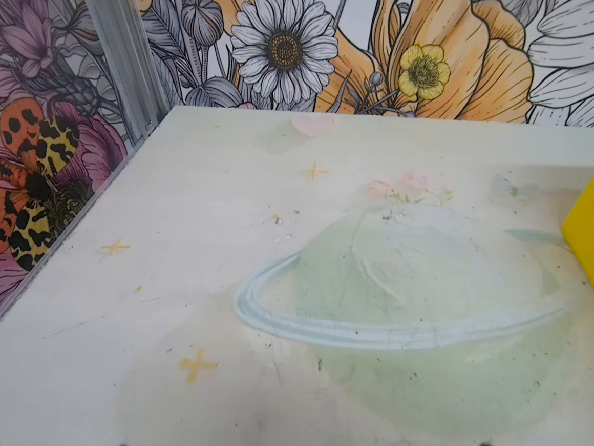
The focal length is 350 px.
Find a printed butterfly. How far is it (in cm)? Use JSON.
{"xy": [41, 139], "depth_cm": 33.5}
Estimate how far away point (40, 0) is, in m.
0.319
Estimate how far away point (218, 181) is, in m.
0.348
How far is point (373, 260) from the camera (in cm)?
27.6
